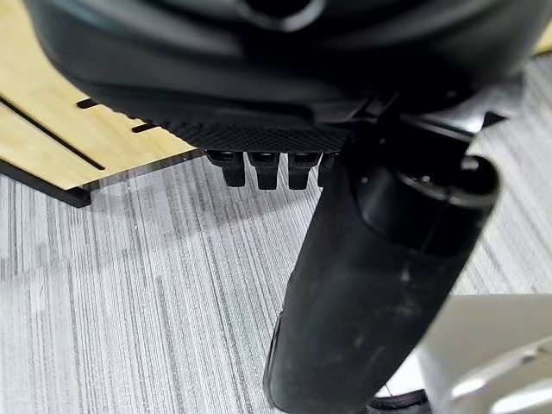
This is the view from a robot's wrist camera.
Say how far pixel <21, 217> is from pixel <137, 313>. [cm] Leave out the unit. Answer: 44.8
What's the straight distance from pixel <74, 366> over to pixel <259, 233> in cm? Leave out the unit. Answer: 50.5
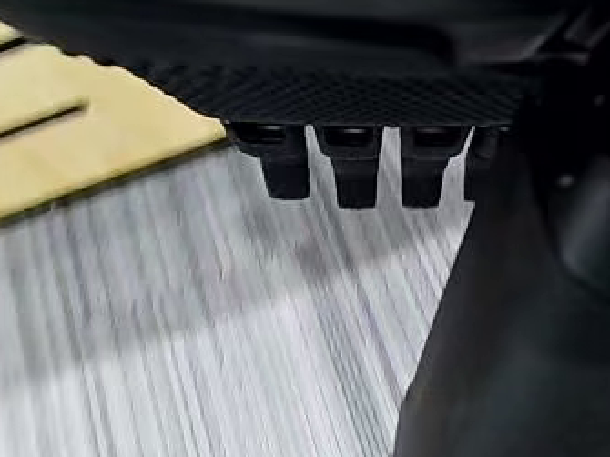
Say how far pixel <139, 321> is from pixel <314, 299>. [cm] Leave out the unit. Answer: 20.6
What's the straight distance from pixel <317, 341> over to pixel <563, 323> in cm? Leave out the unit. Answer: 58.2
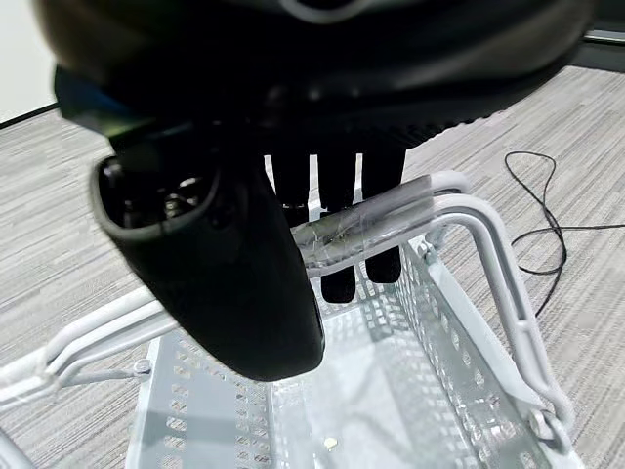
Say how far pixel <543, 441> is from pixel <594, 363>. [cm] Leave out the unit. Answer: 63.4
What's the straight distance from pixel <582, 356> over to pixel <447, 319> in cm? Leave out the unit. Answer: 59.8
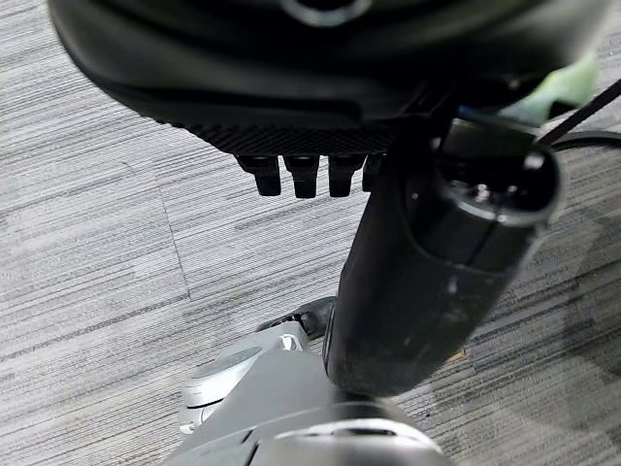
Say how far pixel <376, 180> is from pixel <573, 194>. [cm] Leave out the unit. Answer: 79.4
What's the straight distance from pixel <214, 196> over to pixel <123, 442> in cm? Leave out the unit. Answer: 48.6
